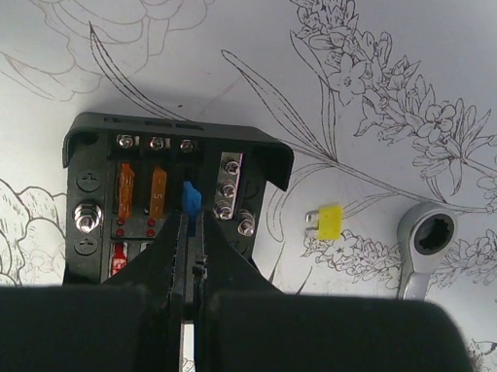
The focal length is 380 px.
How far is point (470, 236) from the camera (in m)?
0.235
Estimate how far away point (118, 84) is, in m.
0.161
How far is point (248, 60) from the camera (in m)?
0.170
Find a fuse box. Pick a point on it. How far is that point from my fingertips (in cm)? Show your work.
Where the fingertips would meet: at (181, 220), depth ≈ 14.9 cm
Fuse box: at (137, 171), depth ≈ 15.5 cm
Ahead = object depth − fingertip depth = 15.5 − 14.9 = 0.6 cm
Right of the fingertips ≈ -1.8 cm
Down from the fingertips ≈ -1.9 cm
Total distance = √(ahead² + right² + down²) = √(0.6² + (-1.8)² + (-1.9)²) = 2.7 cm
